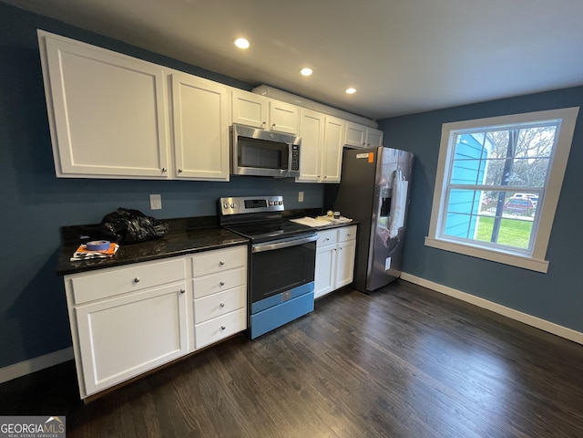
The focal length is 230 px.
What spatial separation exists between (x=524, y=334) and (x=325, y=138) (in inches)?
116

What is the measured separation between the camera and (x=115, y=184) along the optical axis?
1.84 m

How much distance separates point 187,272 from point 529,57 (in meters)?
2.97

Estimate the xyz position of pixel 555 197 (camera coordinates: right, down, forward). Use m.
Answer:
(2.65, -0.21, 2.35)

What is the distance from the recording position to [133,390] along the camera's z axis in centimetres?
159

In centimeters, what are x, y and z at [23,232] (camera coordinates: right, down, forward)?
(-180, 9, 157)

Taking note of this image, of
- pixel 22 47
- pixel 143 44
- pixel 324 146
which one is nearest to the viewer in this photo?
pixel 22 47

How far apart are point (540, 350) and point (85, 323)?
360 centimetres

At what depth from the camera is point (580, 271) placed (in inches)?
88.9

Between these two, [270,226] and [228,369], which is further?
[270,226]

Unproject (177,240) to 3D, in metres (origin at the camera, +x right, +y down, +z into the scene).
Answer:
(-0.90, 0.17, 1.85)

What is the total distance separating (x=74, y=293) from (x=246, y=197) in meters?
1.54

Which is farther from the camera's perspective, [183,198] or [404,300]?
[404,300]

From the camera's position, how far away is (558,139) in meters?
2.32

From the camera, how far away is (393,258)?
129 inches

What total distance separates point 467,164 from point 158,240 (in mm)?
3646

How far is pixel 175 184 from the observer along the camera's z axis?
2.10m

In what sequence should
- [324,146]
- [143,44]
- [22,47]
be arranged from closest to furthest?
[22,47], [143,44], [324,146]

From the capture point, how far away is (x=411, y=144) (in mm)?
3406

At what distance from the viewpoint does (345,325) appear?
239cm

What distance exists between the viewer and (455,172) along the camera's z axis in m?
3.12

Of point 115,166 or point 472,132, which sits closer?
point 115,166

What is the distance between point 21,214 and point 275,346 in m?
2.08
